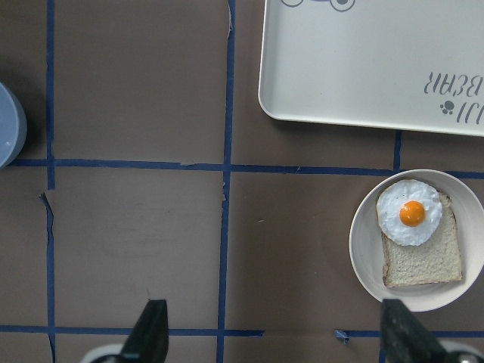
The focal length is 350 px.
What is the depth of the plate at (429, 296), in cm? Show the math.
Real size ≈ 19.9 cm
Edge pixels: (416, 170), (416, 311)
Apparent size = 311 - 170 = 141 px
Depth = focal length × real size / apparent size = 350 × 19.9 / 141 = 49.4 cm
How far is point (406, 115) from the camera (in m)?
0.493
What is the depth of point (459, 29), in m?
0.487
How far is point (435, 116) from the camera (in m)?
0.495
